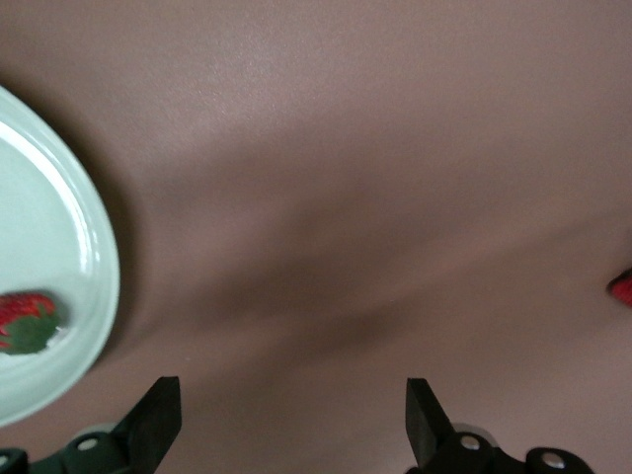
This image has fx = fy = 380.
Q: in the gripper's frame, how should the end effector translate to align with the red strawberry at (30, 321)?
A) 13.8 centimeters to the right, 1.8 centimeters up
B) 13.8 centimeters to the left, 1.8 centimeters up
B) 13.8 centimeters to the left, 1.8 centimeters up
How much farther forward along the gripper's axis is the red strawberry at (30, 321) than the fingertips?
A) 3.1 centimeters
B) 1.7 centimeters
A) 3.1 centimeters
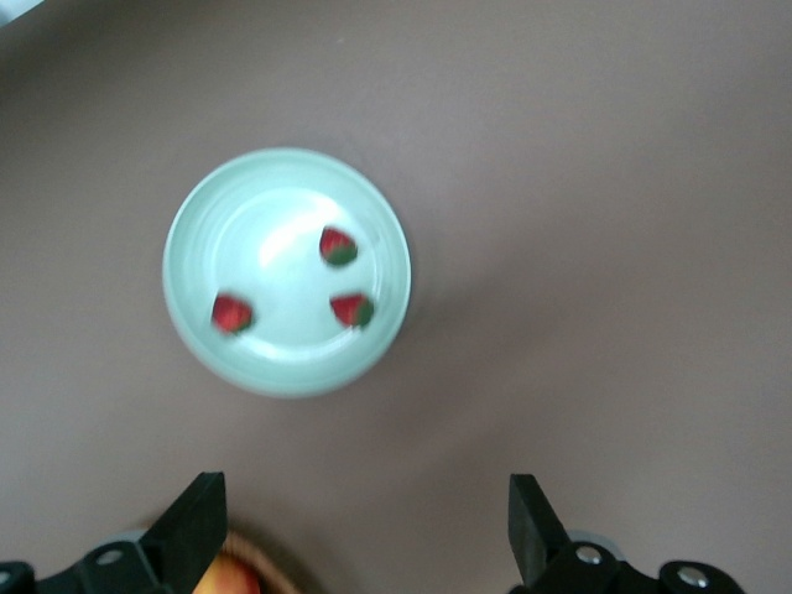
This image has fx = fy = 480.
Q: in the gripper's frame, how should the end effector translate to align with the red strawberry at (353, 309)?
A) 2.8 centimeters to the left, 3.6 centimeters down
B) 2.8 centimeters to the right, 3.6 centimeters down
C) 2.8 centimeters to the left, 3.6 centimeters up
D) 2.8 centimeters to the right, 3.6 centimeters up
C) 2.8 centimeters to the left, 3.6 centimeters up
How much farther forward along the gripper's axis is the pale mint-green plate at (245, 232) than the fingertips?
A) 24.3 centimeters
B) 15.9 centimeters
A) 24.3 centimeters
